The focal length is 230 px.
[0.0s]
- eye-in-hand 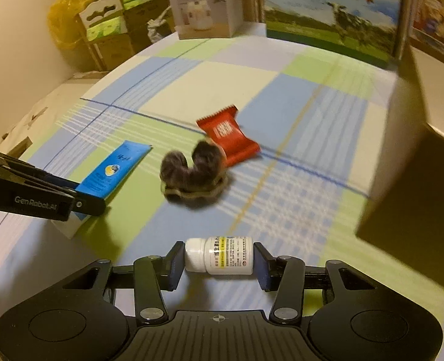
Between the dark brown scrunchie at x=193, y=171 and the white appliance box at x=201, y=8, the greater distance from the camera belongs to the white appliance box.
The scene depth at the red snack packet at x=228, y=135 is 22.4 centimetres.
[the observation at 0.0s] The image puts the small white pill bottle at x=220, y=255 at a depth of 12.9 centimetres.
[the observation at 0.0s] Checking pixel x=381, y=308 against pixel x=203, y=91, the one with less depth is pixel x=381, y=308.
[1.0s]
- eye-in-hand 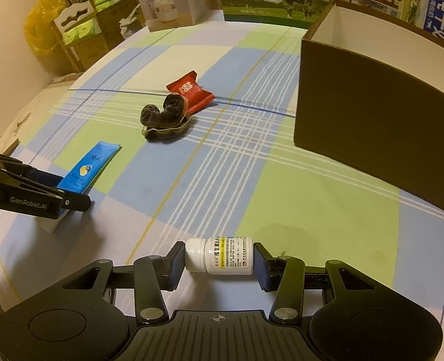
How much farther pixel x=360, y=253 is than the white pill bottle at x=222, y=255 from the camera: 3.0 centimetres.
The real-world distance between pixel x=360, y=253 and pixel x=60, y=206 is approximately 25.6 centimetres.
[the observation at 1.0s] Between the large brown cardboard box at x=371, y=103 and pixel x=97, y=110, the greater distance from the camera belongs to pixel x=97, y=110.
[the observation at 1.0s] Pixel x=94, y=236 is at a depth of 20.2 centimetres.
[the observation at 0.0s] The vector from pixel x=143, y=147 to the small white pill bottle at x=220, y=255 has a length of 17.8 centimetres.
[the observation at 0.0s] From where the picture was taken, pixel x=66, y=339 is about 3.6 centimetres away.
